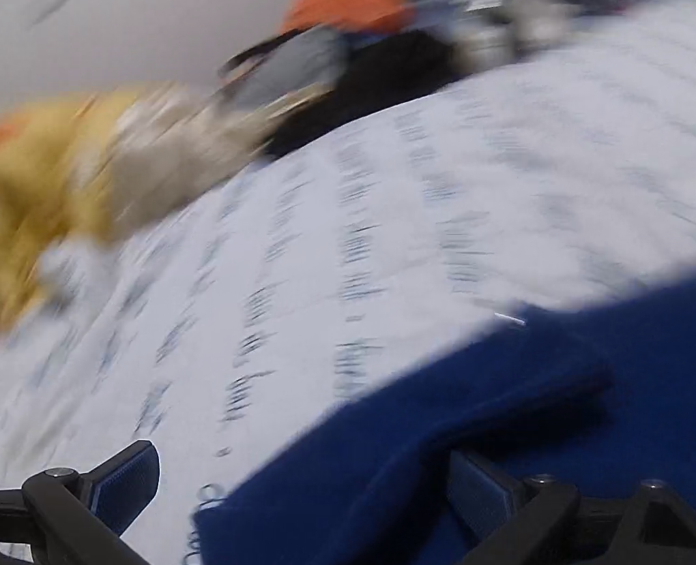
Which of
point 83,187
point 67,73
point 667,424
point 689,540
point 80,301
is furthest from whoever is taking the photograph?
point 67,73

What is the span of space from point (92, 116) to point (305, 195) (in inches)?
17.27

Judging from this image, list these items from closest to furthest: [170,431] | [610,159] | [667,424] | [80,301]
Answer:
1. [667,424]
2. [170,431]
3. [610,159]
4. [80,301]

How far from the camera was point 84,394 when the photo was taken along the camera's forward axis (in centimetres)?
32.0

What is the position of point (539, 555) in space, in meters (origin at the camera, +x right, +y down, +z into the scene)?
(0.032, 0.043, 0.071)

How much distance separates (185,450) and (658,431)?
0.22 m

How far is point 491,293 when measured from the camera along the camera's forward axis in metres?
0.25

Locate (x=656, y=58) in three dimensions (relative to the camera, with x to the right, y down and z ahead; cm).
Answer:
(31.2, -23.0, 40.8)

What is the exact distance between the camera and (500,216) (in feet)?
0.99

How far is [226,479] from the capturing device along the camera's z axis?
219mm

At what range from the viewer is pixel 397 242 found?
1.069ft

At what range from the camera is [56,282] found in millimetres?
462

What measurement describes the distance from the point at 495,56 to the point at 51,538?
2.303 ft

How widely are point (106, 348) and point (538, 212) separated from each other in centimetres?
32.0

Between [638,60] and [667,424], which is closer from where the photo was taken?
[667,424]

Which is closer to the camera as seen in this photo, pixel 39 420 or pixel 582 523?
pixel 582 523

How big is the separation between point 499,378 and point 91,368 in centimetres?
29.7

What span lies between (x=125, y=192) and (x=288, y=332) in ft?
1.36

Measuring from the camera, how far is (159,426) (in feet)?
0.89

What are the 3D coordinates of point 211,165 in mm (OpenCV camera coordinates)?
(-162, -143, 589)

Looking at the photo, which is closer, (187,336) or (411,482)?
(411,482)

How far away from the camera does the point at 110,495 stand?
10.4 centimetres

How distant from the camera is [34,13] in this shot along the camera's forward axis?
4.849ft
